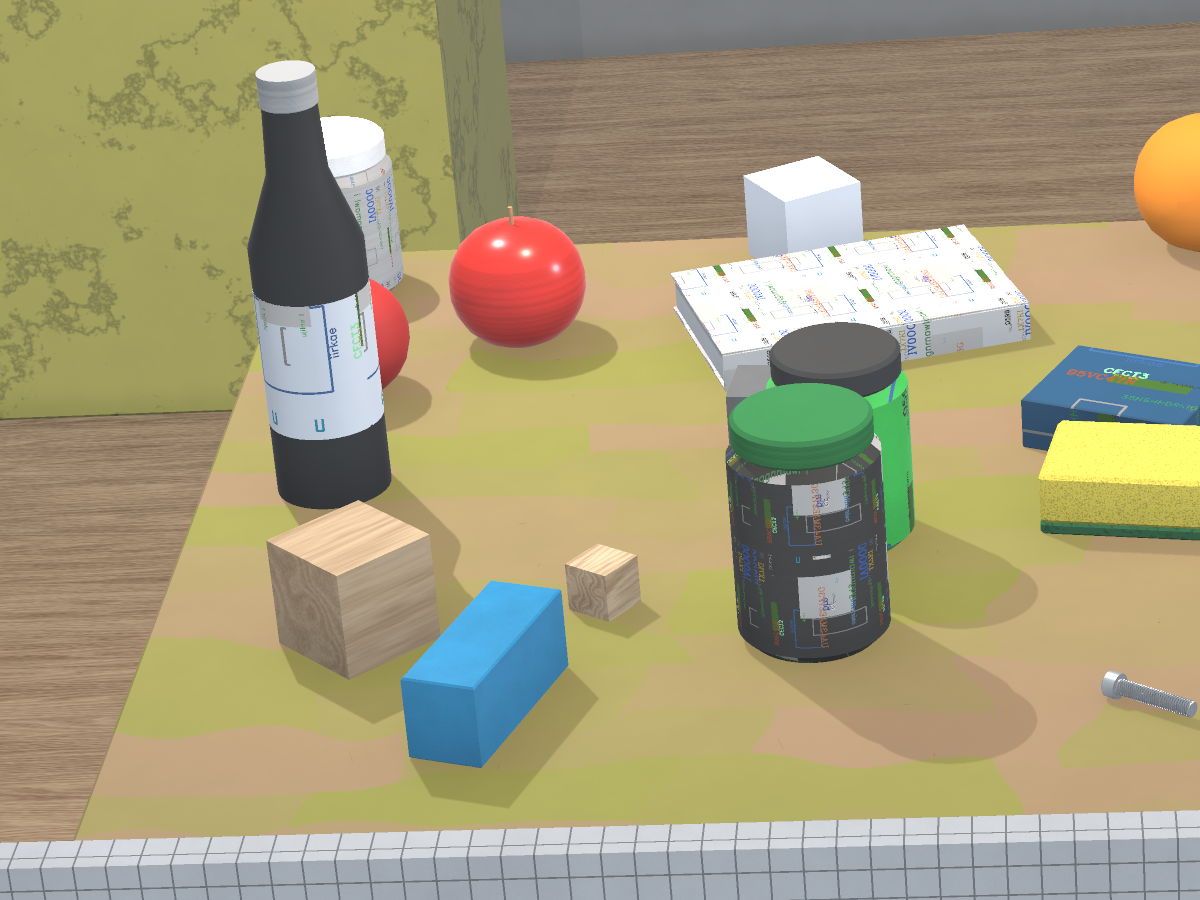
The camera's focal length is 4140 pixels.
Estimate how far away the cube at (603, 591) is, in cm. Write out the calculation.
True size ≈ 3.9 cm
Edges: (599, 544), (606, 620)
Size in pixels = √((606 − 599)² + (620 − 544)²) = 76 px
Depth = focal length × true size ÷ size in pixels = 4140 × 3.9 ÷ 76 = 212.4 cm
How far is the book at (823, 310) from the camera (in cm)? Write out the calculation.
True size ≈ 17.9 cm
Edges: (689, 333), (1009, 280)
Size in pixels = √((1009 − 689)² + (333 − 280)²) = 324 px
Depth = focal length × true size ÷ size in pixels = 4140 × 17.9 ÷ 324 = 228.7 cm
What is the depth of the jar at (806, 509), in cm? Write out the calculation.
True size ≈ 13.2 cm
Edges: (799, 383), (815, 662)
Size in pixels = √((815 − 799)² + (662 − 383)²) = 279 px
Depth = focal length × true size ÷ size in pixels = 4140 × 13.2 ÷ 279 = 195.9 cm
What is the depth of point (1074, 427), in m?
2.088
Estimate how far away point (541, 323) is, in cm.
227.7
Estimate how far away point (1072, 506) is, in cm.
204.4
